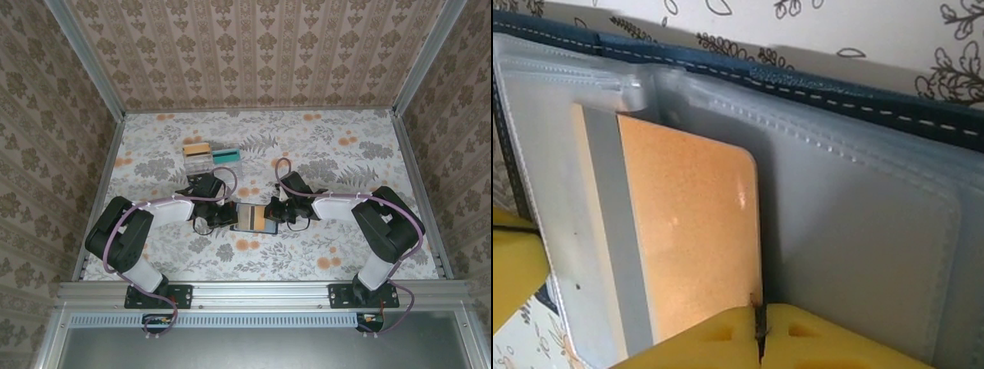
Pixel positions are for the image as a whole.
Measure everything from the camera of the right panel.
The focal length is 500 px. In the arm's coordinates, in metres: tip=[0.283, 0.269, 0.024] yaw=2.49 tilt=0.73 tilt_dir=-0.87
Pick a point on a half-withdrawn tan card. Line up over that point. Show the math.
Half-withdrawn tan card: at (686, 218)
Where the gripper would land: (780, 315)
Error right in the image ≈ -0.018 m
Error up in the image ≈ 0.018 m
Image right, in the arm's axes = (cos(yaw), sin(yaw)) = (cos(2.49), sin(2.49)) = (-0.795, 0.606)
Image up, in the arm's axes = (-sin(yaw), cos(yaw)) = (-0.606, -0.795)
Move = error right × image right + error up × image up = -0.018 × (-0.795, 0.606) + 0.018 × (-0.606, -0.795) = (0.003, -0.025) m
Goal = tip + move = (0.283, 0.269) + (0.003, -0.025) = (0.286, 0.244) m
Distance to move = √(0.003² + (-0.025)²) = 0.025 m
Lined up before moving (within 0.02 m)? 0.025 ≥ 0.02, so no
